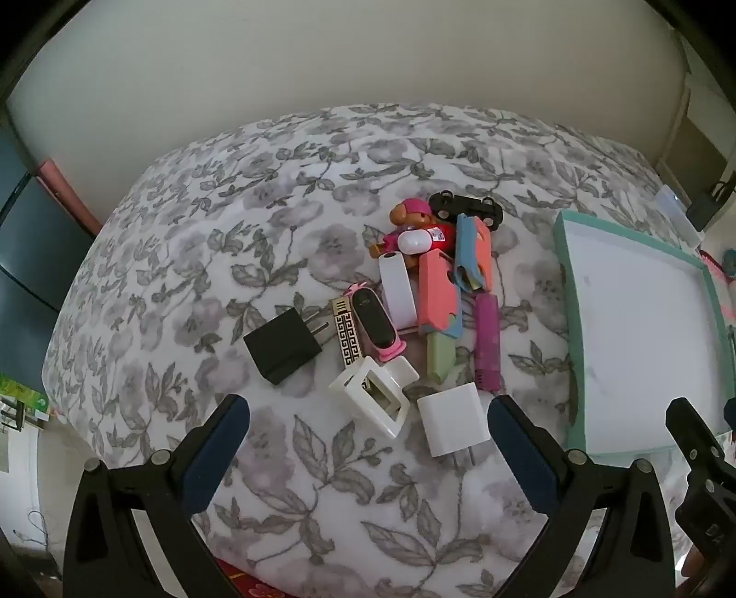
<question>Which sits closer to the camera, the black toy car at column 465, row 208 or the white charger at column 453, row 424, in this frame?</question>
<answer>the white charger</answer>
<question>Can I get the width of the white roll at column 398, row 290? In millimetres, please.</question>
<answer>20 millimetres</answer>
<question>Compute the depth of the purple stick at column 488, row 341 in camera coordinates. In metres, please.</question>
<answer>0.207 metres</answer>
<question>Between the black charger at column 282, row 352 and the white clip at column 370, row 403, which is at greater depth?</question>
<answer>the black charger</answer>
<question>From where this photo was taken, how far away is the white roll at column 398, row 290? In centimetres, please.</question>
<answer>19.9 centimetres</answer>
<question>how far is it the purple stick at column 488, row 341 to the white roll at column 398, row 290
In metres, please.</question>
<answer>0.082 metres</answer>
